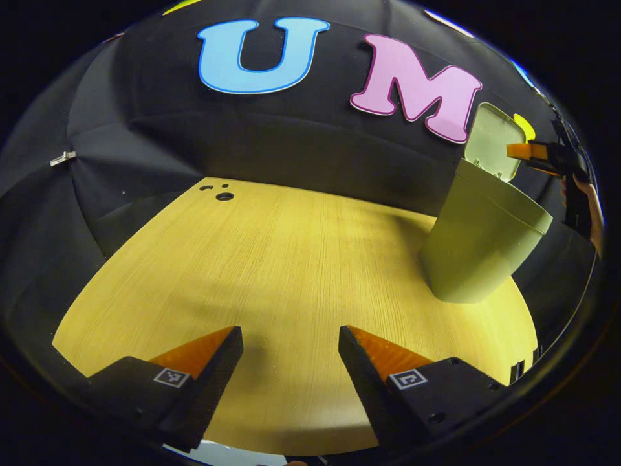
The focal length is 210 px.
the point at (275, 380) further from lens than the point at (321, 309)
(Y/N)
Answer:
N
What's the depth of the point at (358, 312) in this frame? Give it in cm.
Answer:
approximately 32.3 centimeters
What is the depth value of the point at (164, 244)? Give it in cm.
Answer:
approximately 36.3 centimeters
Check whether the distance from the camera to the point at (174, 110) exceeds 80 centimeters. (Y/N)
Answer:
N
